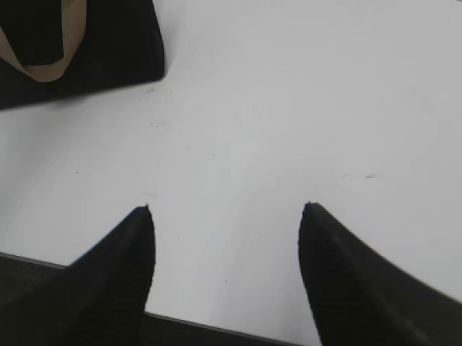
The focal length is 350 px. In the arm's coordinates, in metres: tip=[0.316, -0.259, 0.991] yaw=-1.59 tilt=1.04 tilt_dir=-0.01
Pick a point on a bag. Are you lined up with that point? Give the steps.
Bag: at (108, 43)
Where the gripper would land if lowered vertically: (229, 340)
Offset right in the image ≈ -0.138 m
Offset up in the image ≈ 0.309 m
Image right, in the arm's axes = (cos(yaw), sin(yaw)) = (cos(-1.59), sin(-1.59)) = (-0.019, -1.000)
Image up, in the arm's axes = (-sin(yaw), cos(yaw)) = (1.000, -0.019)
Move = offset right × image right + offset up × image up = -0.138 × (-0.019, -1.000) + 0.309 × (1.000, -0.019) = (0.312, 0.132) m
Target = tip + move = (0.316, -0.259) + (0.312, 0.132) = (0.628, -0.127) m
Length of the move = √(0.312² + 0.132²) = 0.339 m
Lined up (within 0.02 m)? 0.339 ≥ 0.02, so no
